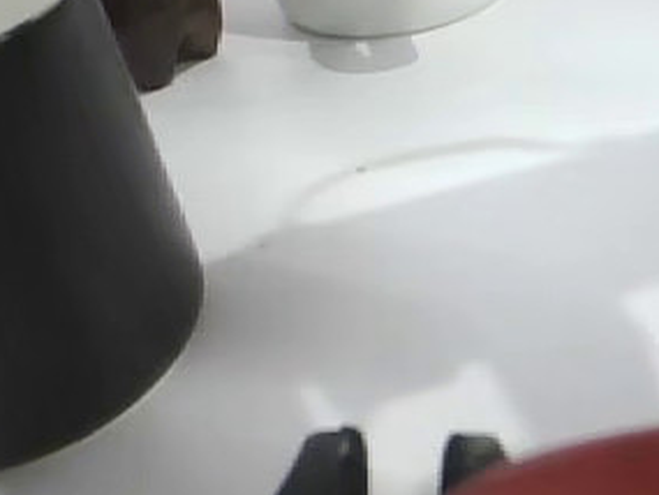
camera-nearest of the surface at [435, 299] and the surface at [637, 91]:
surface at [435, 299]
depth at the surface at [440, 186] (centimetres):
29.9
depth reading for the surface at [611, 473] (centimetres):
7.6
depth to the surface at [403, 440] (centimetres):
22.2
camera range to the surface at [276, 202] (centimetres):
30.8
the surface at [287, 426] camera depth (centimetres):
23.2
